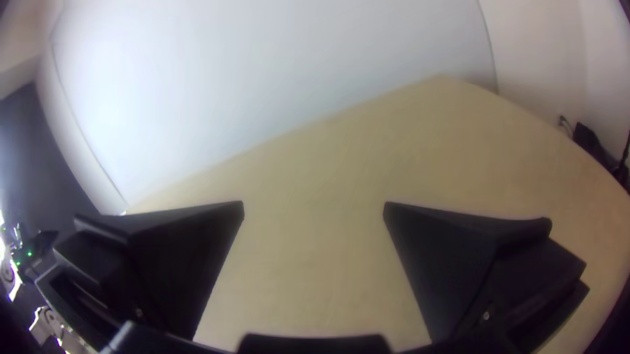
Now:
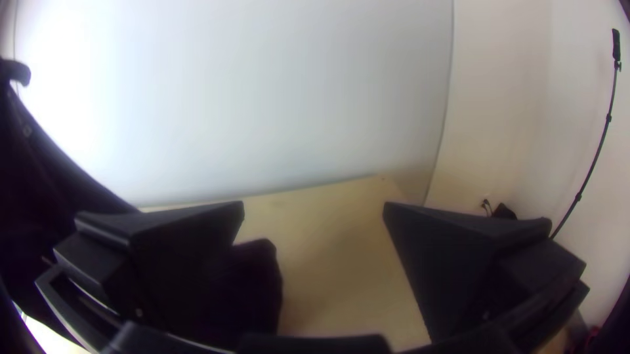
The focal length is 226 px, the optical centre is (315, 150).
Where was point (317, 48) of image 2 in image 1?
out of view
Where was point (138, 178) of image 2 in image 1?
[202, 148]
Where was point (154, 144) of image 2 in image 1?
[212, 107]
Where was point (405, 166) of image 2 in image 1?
[466, 77]
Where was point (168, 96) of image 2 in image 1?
[217, 58]
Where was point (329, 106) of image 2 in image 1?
[365, 25]
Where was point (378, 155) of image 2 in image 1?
[433, 67]
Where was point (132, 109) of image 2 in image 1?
[187, 81]
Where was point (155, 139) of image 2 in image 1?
[212, 101]
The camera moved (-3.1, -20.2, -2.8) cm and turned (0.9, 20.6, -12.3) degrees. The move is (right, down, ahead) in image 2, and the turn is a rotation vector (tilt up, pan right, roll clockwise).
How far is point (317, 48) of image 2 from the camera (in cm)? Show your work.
Same point in image 1: out of view, so can't triangulate
Depth by eye ≈ 52.1 cm
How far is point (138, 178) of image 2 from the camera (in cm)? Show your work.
Same point in image 1: (202, 148)
Lens distortion: too large to triangulate
Depth by eye ≈ 56.9 cm
